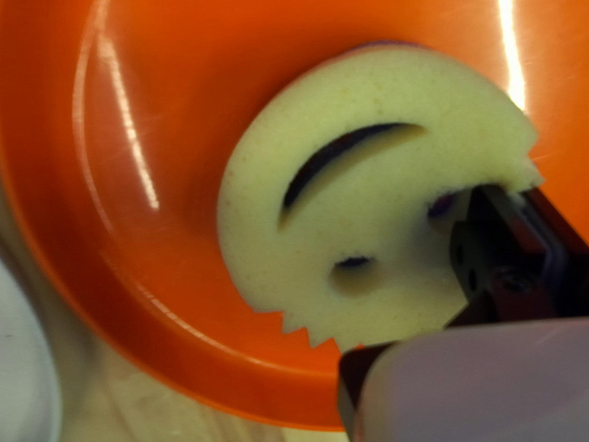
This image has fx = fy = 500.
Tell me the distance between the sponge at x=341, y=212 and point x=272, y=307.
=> About 4.1 cm
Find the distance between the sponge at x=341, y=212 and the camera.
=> About 15.3 cm
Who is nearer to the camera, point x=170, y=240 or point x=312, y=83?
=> Point x=312, y=83
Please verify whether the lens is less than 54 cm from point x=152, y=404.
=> Yes
